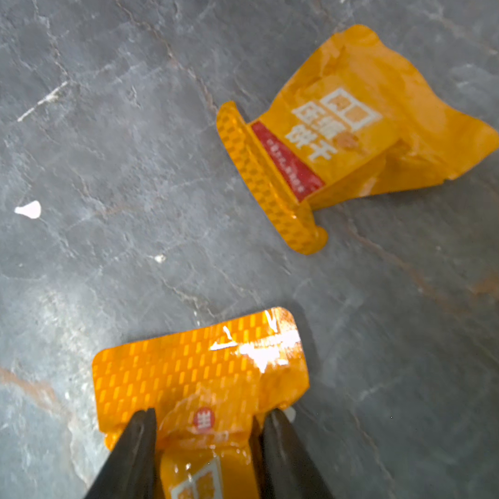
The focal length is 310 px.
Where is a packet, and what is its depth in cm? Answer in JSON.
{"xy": [357, 131], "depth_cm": 10.1}
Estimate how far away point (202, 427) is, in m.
0.09
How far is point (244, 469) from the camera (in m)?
0.08
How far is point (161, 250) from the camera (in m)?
0.12
